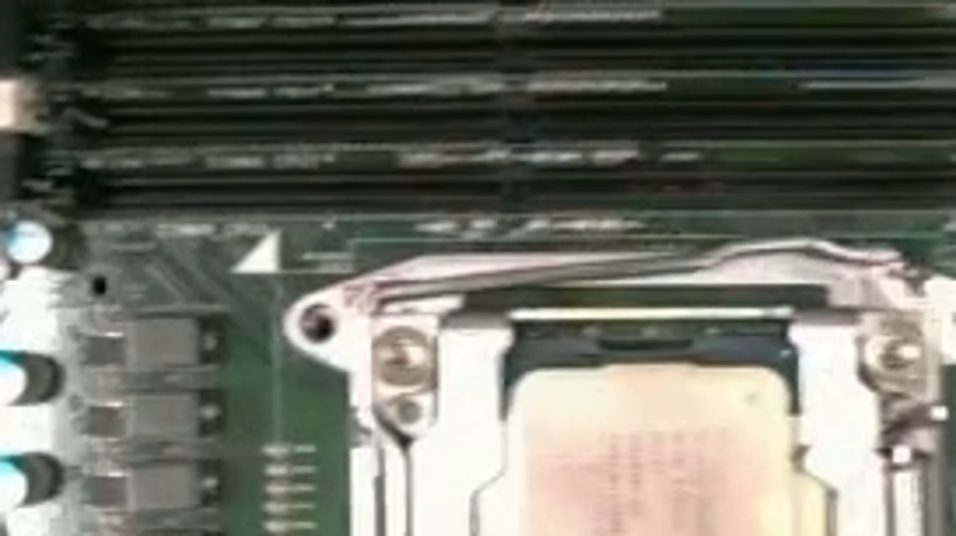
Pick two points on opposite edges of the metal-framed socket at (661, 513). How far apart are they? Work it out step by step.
True size ≈ 8.2 cm
Edges: (355, 513), (940, 513)
Apparent size = 940 - 355 = 585 px
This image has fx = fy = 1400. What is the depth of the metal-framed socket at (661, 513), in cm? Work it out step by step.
Depth = focal length × true size / apparent size = 1400 × 8.2 / 585 = 19.6 cm
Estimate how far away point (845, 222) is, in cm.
20.1
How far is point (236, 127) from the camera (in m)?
0.20
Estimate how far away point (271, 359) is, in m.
0.20
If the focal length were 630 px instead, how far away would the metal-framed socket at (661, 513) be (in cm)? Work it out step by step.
Depth = focal length × true size / apparent size = 630 × 8.2 / 585 = 8.8 cm
